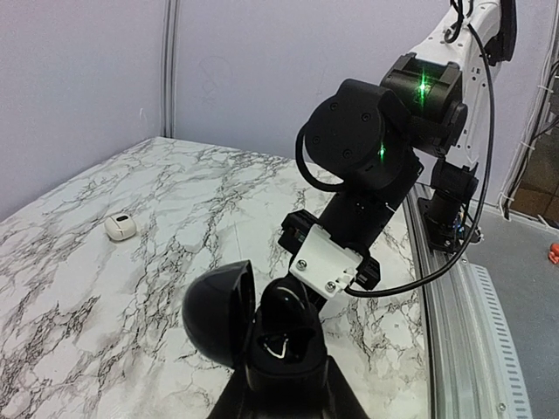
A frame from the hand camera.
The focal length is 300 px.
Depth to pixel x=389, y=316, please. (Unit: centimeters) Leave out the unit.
33.0
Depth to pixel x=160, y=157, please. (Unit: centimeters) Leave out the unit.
67.1
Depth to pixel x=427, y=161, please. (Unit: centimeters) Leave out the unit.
70.1
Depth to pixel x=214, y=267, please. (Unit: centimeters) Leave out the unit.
37.4
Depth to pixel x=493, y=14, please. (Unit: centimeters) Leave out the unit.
24.0
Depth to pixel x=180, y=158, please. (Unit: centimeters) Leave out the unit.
67.4
